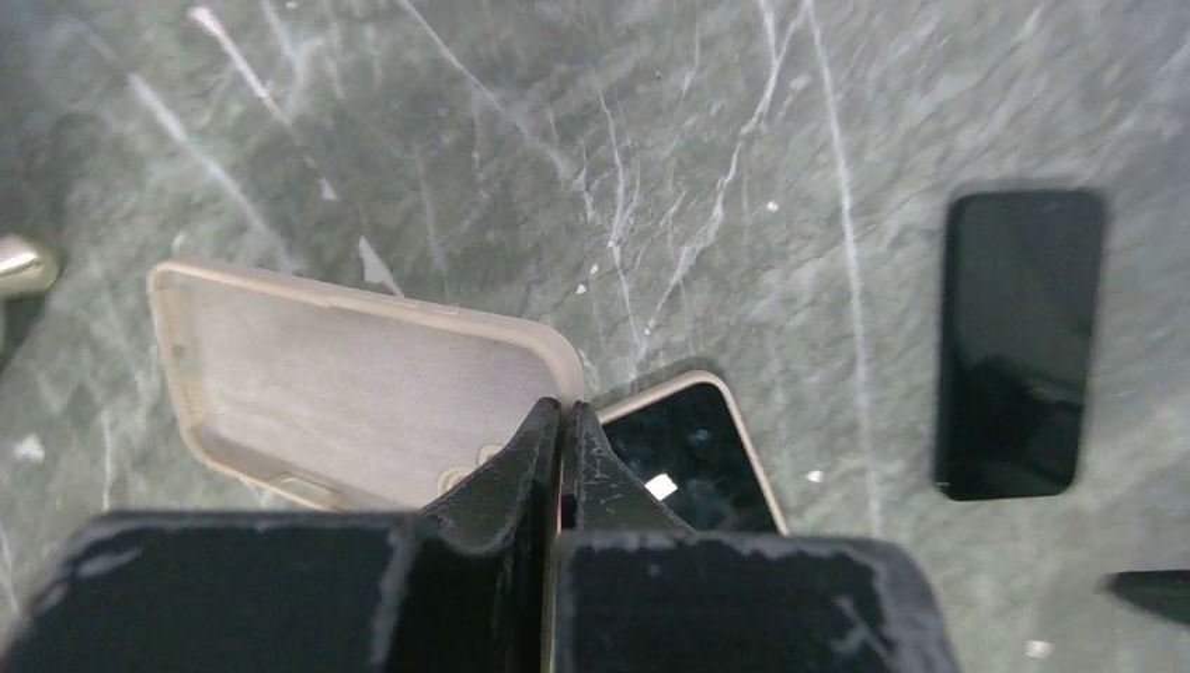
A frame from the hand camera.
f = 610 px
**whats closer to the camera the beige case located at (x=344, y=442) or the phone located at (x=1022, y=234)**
The beige case

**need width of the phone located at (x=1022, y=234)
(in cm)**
About 7.4 cm

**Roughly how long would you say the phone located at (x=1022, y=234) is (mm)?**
About 144 mm

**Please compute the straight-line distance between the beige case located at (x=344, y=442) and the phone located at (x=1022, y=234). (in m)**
About 0.298 m

